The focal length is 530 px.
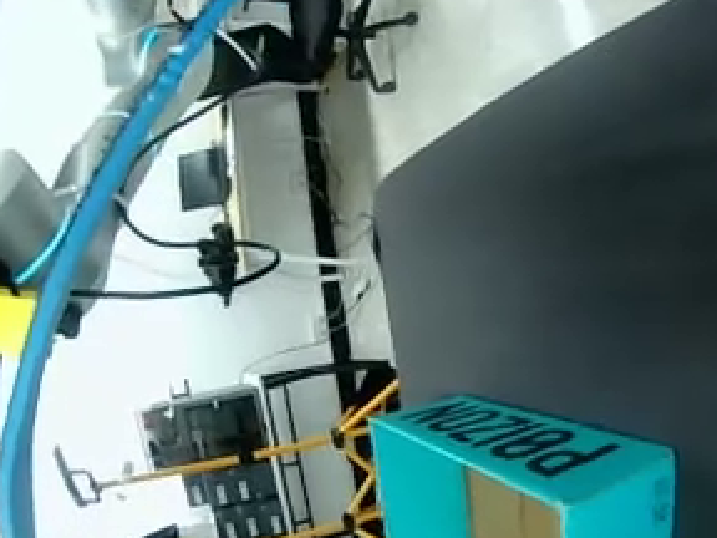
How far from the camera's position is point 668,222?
0.421 meters

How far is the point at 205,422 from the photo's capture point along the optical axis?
260.2cm

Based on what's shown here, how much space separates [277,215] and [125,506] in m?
2.051

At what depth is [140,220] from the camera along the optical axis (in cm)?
294.0

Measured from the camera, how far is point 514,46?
1684 mm

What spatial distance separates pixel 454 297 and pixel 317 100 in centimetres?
303.3

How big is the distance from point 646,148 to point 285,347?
292.4 cm

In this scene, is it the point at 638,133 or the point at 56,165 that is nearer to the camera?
the point at 638,133

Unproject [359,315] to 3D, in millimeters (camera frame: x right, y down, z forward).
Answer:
(8, 280, 3197)

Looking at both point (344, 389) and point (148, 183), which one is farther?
point (344, 389)

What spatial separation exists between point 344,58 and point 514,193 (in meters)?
2.698

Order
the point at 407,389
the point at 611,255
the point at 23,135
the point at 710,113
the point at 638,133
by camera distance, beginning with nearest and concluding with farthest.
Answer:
1. the point at 710,113
2. the point at 638,133
3. the point at 611,255
4. the point at 407,389
5. the point at 23,135

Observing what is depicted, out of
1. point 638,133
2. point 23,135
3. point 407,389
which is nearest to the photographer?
point 638,133

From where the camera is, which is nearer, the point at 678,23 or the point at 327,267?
the point at 678,23

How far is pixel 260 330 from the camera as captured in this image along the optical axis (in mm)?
3157

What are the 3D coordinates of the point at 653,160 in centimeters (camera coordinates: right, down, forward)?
(26.9, -11.3, 42.9)

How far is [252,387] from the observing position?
8.990 feet

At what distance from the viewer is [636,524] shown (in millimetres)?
381

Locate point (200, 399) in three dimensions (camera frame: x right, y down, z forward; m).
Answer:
(-0.845, 0.663, 2.626)

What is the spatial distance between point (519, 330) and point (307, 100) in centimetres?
325.5

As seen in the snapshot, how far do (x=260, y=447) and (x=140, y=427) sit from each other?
2.265 ft

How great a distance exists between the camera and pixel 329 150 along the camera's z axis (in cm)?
341.1

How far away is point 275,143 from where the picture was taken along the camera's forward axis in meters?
3.449
